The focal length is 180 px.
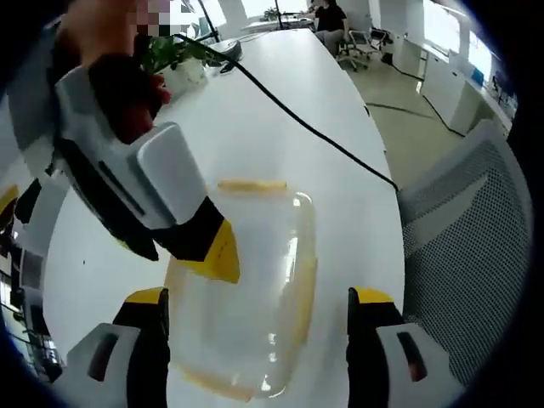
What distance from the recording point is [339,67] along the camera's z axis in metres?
0.401

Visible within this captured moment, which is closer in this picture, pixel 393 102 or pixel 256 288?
pixel 256 288

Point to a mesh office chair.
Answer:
(476, 255)

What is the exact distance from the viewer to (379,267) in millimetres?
168

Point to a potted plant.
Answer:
[174,51]

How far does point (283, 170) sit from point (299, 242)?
0.106 meters

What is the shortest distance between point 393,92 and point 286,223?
2613mm

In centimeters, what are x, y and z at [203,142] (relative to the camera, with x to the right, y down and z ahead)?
(-12.2, -12.3, 32.1)

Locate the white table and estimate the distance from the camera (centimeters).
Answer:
(280, 114), 31.5 centimeters

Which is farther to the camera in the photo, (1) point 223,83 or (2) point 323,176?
(1) point 223,83

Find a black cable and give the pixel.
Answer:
[314,132]

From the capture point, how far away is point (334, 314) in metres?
0.156

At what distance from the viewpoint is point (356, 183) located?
22.1 cm

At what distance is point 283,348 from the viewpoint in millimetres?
148

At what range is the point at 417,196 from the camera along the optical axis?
0.559 feet

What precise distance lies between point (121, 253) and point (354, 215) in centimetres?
38.1

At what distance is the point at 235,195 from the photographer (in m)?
0.248

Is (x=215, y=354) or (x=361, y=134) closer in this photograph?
(x=215, y=354)

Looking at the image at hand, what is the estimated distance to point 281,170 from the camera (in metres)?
0.252

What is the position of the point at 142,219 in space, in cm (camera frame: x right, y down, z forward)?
(-5.0, 0.6, 6.1)

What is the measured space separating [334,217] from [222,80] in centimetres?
54.6
